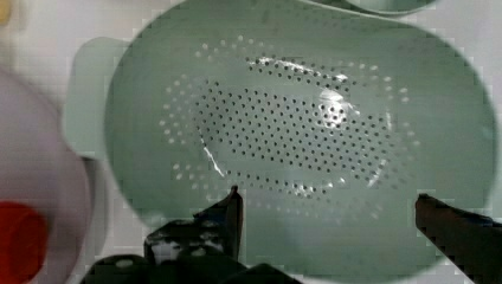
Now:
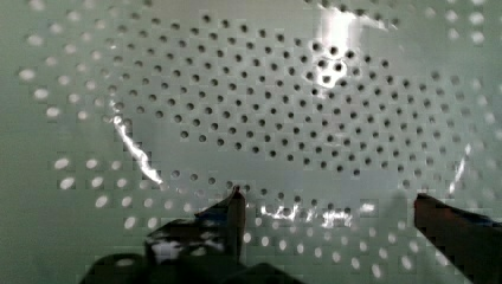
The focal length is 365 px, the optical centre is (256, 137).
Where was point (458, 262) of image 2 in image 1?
on the gripper
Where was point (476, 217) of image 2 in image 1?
on the gripper
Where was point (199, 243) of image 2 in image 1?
on the gripper
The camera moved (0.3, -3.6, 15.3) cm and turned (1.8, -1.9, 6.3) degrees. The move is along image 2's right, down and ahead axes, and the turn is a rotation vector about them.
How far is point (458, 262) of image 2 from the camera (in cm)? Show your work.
Match in image 1: it moves with the camera, so can't triangulate
Estimated depth ~ 13.7 cm
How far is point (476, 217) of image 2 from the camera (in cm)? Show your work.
Match in image 1: it moves with the camera, so can't triangulate
Estimated depth ~ 13.3 cm
